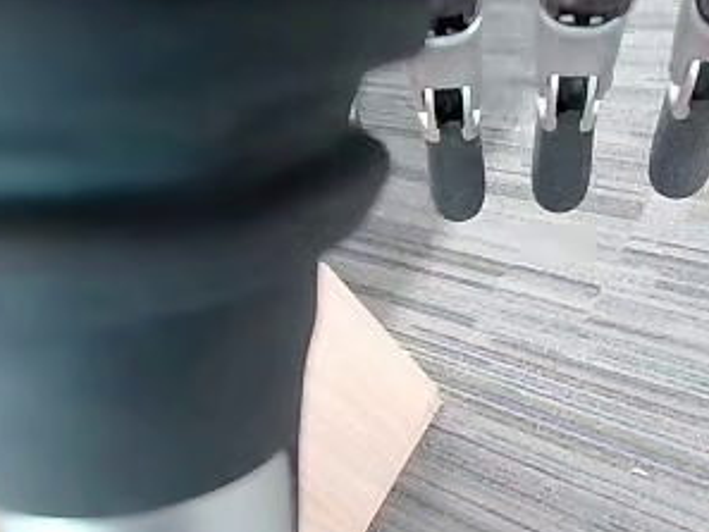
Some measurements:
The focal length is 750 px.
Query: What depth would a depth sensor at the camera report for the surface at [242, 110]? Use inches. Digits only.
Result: 2.2
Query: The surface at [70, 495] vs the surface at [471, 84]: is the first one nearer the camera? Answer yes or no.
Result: yes
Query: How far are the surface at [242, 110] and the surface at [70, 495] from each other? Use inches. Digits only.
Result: 1.3
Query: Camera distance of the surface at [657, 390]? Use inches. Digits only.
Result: 26.9
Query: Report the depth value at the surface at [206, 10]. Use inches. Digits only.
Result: 2.0
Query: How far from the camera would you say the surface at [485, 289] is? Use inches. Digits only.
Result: 33.1
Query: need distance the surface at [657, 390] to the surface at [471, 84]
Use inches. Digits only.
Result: 23.5
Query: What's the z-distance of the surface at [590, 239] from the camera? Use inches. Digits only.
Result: 32.5
